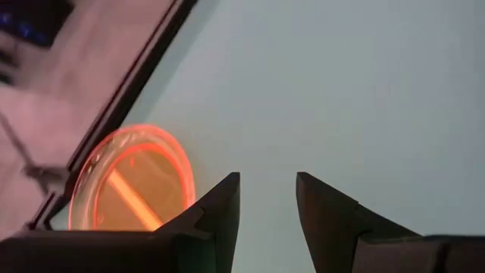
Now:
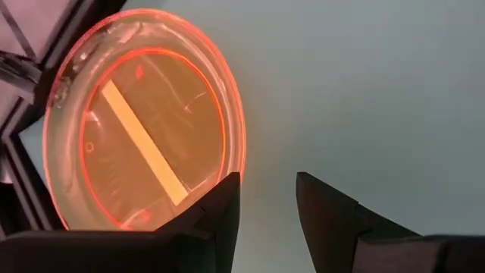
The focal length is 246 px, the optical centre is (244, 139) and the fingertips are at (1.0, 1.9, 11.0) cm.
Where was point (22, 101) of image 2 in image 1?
[54, 196]
